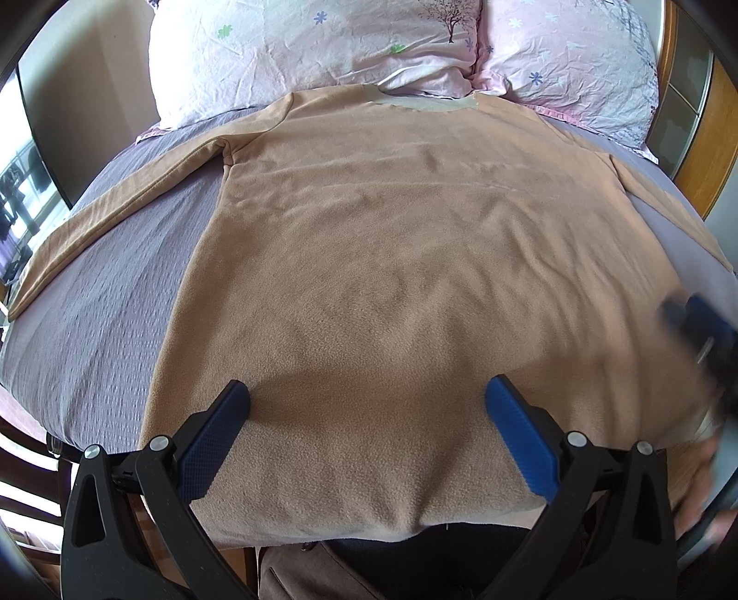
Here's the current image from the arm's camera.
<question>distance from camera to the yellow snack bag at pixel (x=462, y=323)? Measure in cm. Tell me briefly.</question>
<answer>This photo doesn't show any yellow snack bag.</answer>
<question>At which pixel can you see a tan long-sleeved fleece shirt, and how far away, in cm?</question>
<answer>(x=392, y=259), 15.3 centimetres</answer>
